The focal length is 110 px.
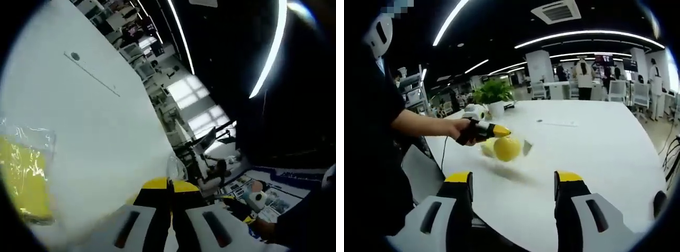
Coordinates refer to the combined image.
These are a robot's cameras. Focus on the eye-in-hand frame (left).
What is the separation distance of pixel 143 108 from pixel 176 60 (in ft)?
21.304

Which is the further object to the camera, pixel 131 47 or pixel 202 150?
pixel 131 47

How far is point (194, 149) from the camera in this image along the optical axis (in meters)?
0.835

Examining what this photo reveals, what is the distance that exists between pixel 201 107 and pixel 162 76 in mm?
2394

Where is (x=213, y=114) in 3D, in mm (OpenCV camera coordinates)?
(2038, -512, 4733)

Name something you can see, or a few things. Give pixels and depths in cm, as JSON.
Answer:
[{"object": "table", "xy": [94, 121], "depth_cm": 21.7}]

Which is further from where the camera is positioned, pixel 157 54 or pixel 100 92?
pixel 157 54

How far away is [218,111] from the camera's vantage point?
15.459ft

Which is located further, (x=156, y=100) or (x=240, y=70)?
(x=156, y=100)

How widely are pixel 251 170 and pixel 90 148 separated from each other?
4672 mm

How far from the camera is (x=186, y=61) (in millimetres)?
5522

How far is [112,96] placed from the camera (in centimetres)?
34.9

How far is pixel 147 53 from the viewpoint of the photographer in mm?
2988

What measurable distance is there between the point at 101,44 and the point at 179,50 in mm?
6090

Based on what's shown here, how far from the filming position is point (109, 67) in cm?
42.2

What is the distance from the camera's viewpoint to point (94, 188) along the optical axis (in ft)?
0.435

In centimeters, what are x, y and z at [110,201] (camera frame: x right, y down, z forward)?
(-10.3, 13.3, 14.3)

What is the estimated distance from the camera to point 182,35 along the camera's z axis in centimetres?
322.2
